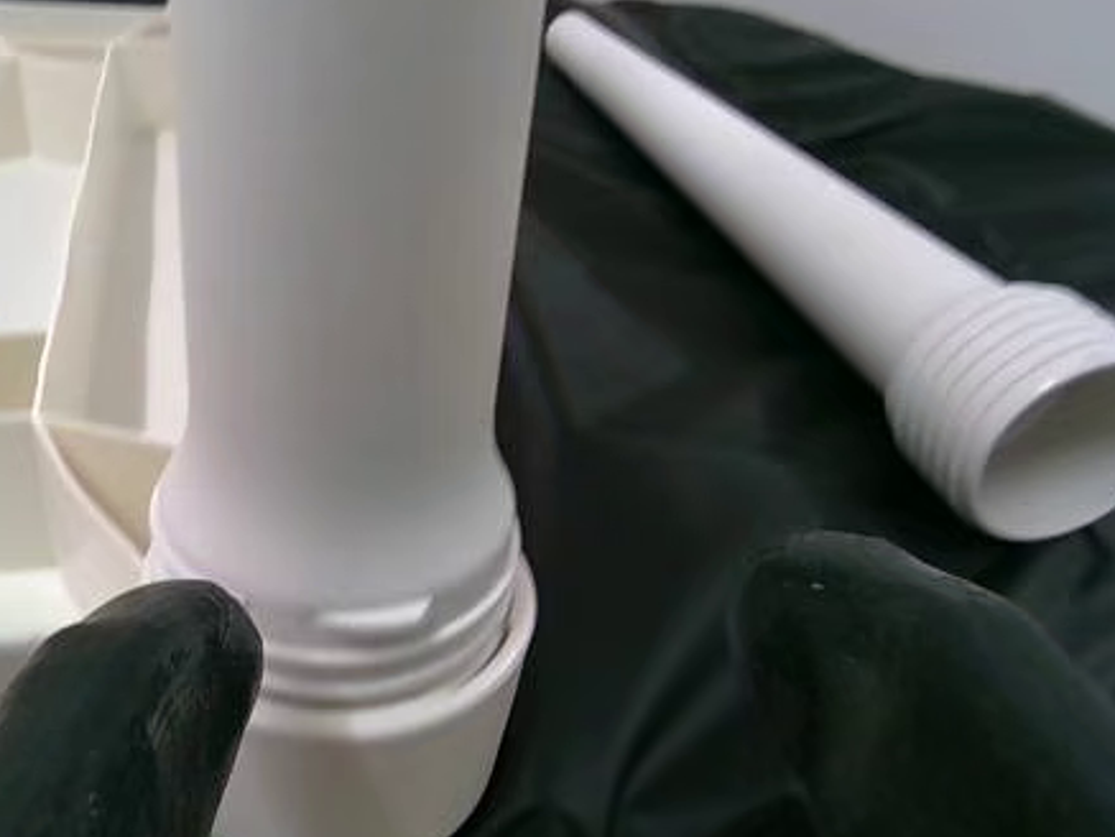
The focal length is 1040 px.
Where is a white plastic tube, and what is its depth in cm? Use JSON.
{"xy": [355, 31], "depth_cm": 9.2}
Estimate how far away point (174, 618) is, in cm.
8.6
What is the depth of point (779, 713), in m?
0.095
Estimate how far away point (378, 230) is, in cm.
10.3
